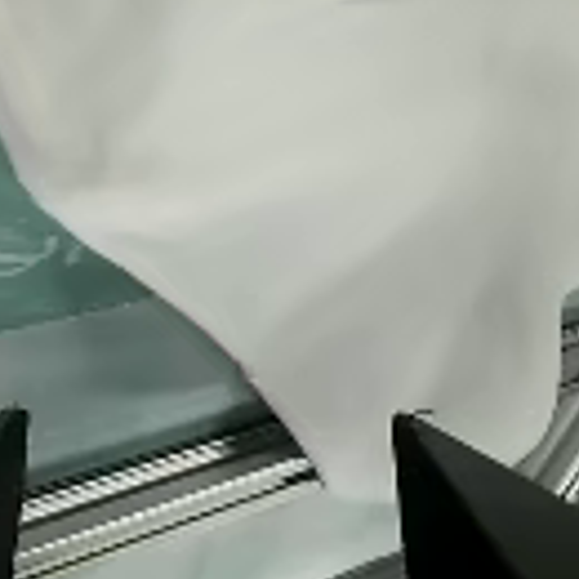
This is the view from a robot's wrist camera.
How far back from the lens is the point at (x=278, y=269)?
0.262 m
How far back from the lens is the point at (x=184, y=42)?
0.199 m
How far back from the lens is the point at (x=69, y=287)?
0.223 m
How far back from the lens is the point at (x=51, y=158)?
0.191 m
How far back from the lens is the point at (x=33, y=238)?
0.207 m
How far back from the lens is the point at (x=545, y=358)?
0.358 m
